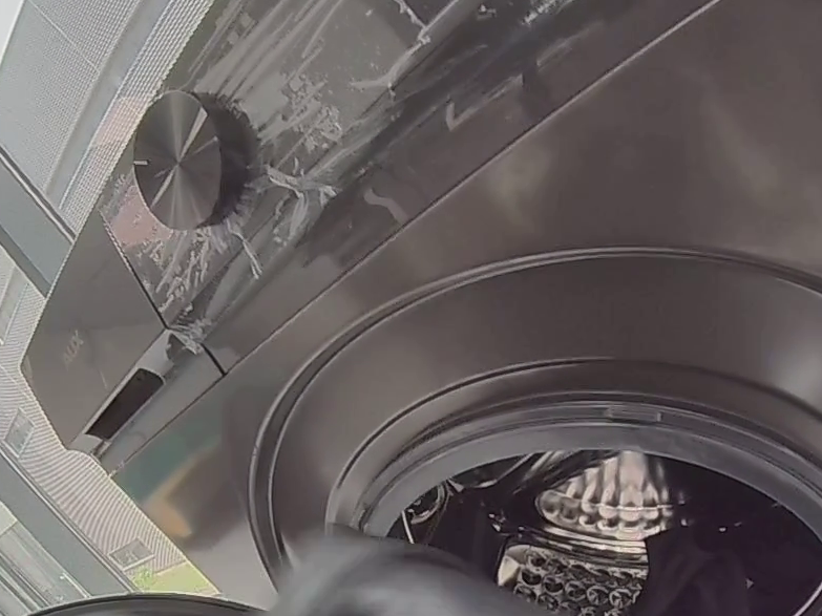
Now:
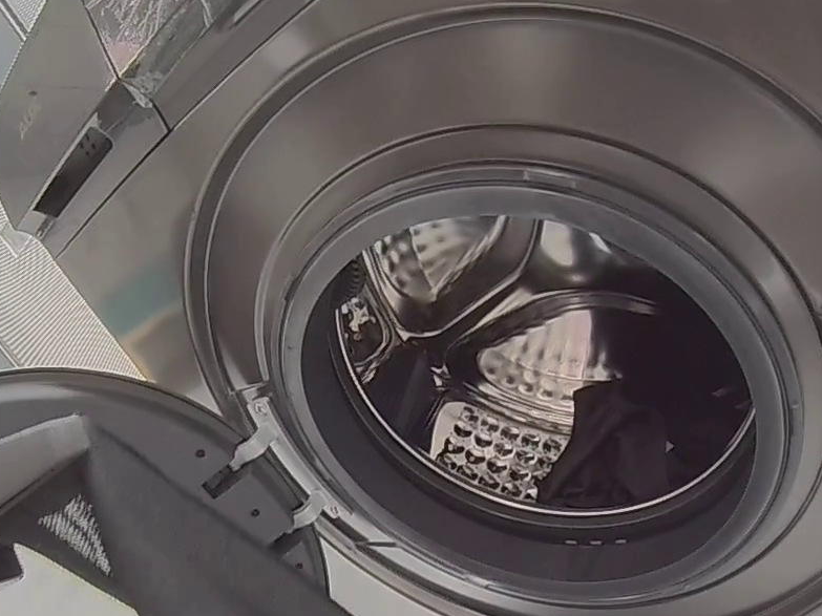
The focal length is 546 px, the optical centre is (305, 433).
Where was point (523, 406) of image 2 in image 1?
[588, 539]
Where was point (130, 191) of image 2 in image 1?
[185, 424]
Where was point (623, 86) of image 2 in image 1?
[693, 317]
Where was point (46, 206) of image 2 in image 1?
[100, 430]
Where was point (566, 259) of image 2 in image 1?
hidden
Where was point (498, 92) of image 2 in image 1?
[564, 333]
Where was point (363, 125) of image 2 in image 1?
[425, 367]
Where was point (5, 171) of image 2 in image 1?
[53, 391]
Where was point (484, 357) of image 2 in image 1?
[542, 499]
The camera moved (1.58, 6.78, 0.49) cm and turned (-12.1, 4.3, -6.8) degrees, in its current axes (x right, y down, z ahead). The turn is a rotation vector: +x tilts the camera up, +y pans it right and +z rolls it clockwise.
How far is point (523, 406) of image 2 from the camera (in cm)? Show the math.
Match in image 1: (588, 539)
Lens distortion: too large to triangulate
Estimated depth ≈ 63.2 cm
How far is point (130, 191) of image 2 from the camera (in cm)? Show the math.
Match in image 1: (185, 424)
Lens distortion: too large to triangulate
Estimated depth ≈ 32.5 cm
